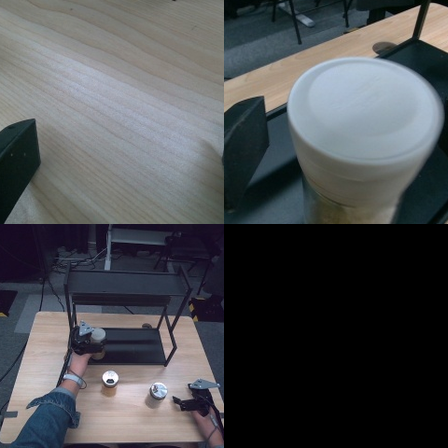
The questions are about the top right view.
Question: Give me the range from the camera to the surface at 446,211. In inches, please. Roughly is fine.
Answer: The depth is 7 in.

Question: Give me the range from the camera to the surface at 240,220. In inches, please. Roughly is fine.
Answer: The depth is 7 in.

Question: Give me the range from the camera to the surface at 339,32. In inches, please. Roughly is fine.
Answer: The depth is 81 in.

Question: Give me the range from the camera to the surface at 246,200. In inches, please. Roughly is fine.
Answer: The depth is 8 in.

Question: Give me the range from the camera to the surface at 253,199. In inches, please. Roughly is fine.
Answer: The depth is 8 in.

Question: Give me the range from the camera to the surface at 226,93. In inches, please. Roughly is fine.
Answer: The depth is 13 in.

